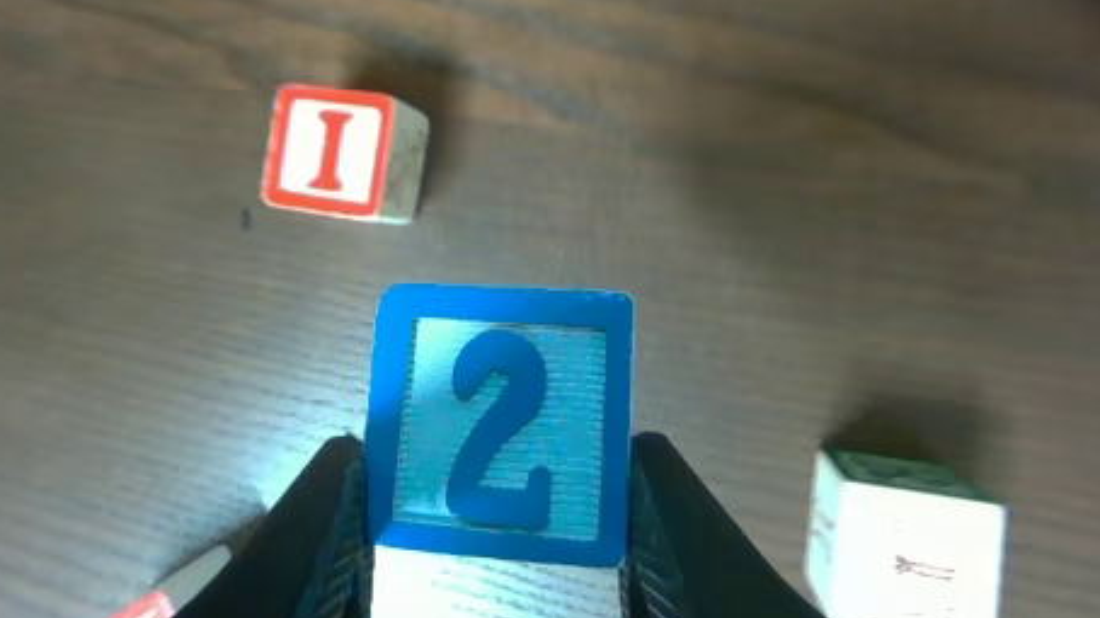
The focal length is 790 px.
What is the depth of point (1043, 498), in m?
0.178
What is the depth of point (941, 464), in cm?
18.3
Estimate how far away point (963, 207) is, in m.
0.185
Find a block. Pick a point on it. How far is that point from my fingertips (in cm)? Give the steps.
Where the fingertips would meet: at (480, 501), depth ~ 9.5 cm
Block: at (347, 134), depth ~ 18.6 cm
Ahead = object depth - fingertip depth = 18.6 - 9.5 = 9.1 cm
Right of the fingertips ~ -3.2 cm
Down from the fingertips ~ -5.3 cm
Total distance = sqrt(ahead**2 + right**2 + down**2) = sqrt(9.1**2 + (-3.2)**2 + (-5.3)**2) = 11.0 cm
